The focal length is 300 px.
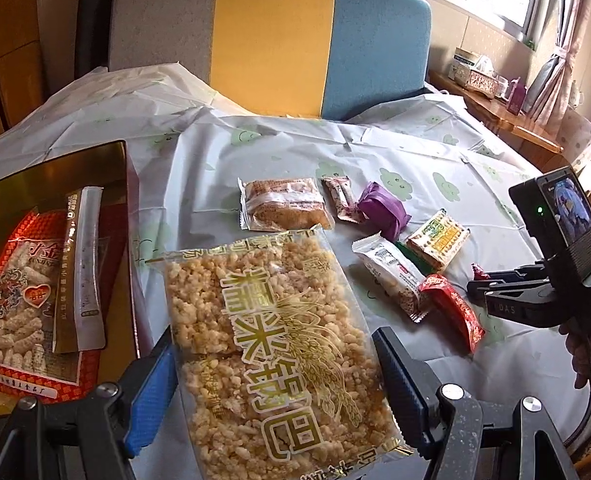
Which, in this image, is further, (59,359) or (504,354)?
(504,354)

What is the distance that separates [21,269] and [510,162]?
2.986 feet

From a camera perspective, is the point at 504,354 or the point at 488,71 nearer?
the point at 504,354

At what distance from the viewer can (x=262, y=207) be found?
0.902 feet

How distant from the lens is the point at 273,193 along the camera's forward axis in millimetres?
287

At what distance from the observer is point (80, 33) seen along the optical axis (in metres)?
0.689

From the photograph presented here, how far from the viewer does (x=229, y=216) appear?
0.284 metres

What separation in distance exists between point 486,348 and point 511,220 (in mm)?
276

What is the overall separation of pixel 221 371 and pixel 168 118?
451mm

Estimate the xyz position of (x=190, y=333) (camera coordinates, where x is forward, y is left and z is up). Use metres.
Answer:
(0.097, 0.036, -0.033)

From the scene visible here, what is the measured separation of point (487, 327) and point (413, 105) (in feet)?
2.836

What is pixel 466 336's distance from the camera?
0.726 ft

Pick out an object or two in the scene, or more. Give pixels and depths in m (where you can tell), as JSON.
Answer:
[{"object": "small pink-red packet", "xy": [341, 197], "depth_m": 0.322}, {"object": "slim brown packet", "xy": [81, 268], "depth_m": 0.192}, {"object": "red snack bag", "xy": [14, 303]}, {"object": "wooden shelf", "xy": [496, 107], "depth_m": 0.930}]

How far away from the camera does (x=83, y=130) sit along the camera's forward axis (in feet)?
1.279

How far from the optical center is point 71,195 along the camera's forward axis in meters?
0.232

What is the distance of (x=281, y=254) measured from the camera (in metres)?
0.121

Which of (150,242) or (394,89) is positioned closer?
(150,242)

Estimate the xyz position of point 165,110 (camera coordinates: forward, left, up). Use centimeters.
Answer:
(46.6, 22.9, 23.5)
